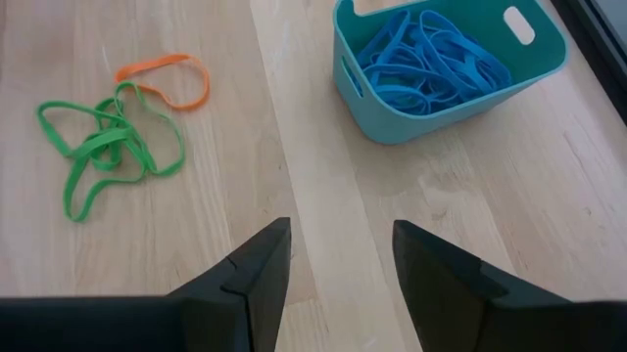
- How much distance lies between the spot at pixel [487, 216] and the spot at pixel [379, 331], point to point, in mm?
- ~115 mm
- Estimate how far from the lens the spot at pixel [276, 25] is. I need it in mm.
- ~270 mm
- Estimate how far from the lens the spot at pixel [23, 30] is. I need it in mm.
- ~241 mm
